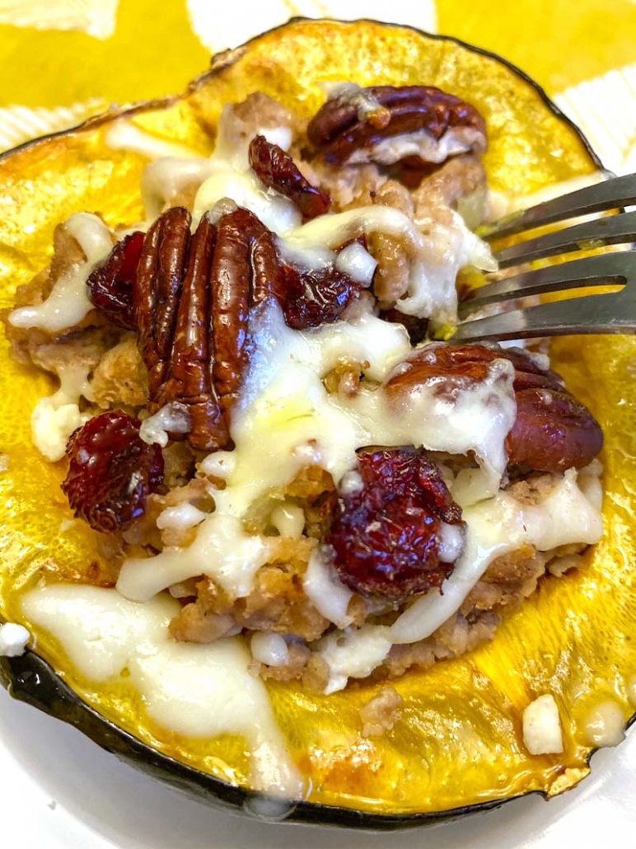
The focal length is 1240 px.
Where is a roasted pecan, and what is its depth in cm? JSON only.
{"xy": [217, 310], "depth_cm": 18.7}
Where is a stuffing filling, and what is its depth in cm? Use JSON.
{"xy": [311, 396], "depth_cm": 18.9}
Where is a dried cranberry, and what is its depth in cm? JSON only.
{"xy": [392, 527], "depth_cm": 18.2}
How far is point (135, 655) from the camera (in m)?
0.185
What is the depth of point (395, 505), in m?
0.182
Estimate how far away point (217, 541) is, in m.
0.180
